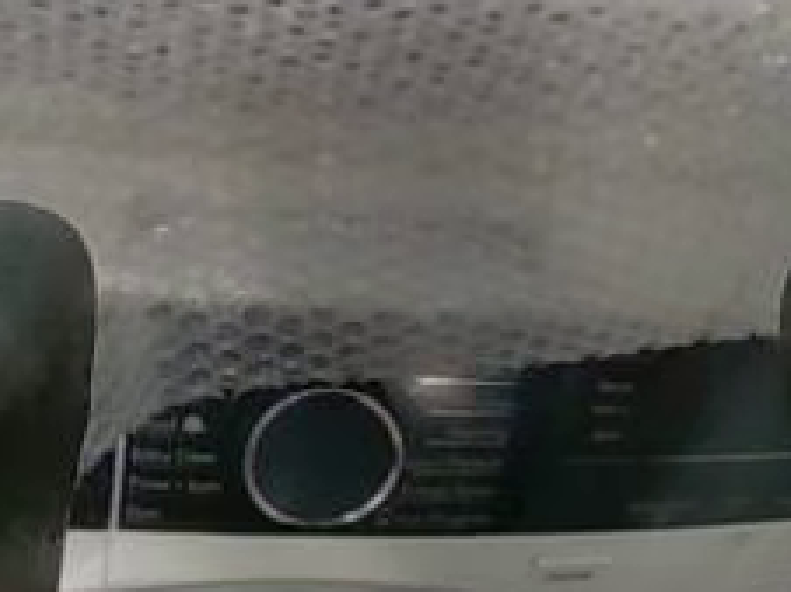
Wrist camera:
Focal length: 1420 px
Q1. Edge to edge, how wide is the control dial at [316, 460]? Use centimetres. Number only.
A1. 5.3

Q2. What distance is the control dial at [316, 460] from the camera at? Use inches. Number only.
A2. 17.7

